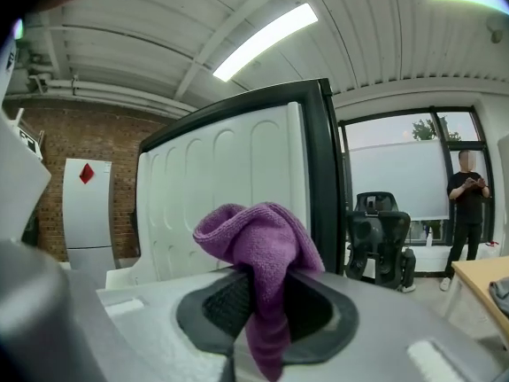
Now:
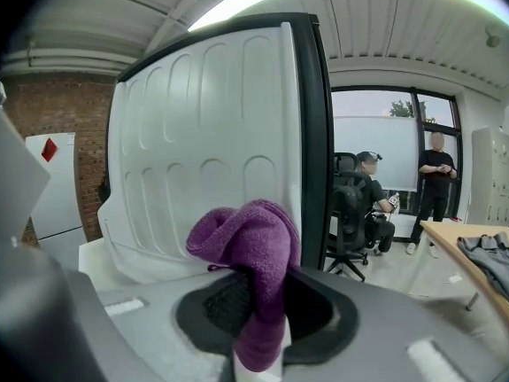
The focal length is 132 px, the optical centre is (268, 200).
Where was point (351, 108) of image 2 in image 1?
[375, 138]
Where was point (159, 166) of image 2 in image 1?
[182, 247]
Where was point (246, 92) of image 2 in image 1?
[255, 197]
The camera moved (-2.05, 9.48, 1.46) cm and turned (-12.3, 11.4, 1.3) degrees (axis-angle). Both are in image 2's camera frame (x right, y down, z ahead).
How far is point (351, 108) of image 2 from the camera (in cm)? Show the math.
In image 1: (375, 138)
Lens distortion: too large to triangulate
Estimated depth ≈ 163.7 cm
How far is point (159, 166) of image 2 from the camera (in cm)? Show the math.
In image 1: (182, 247)
Lens distortion: too large to triangulate
Estimated depth ≈ 16.3 cm
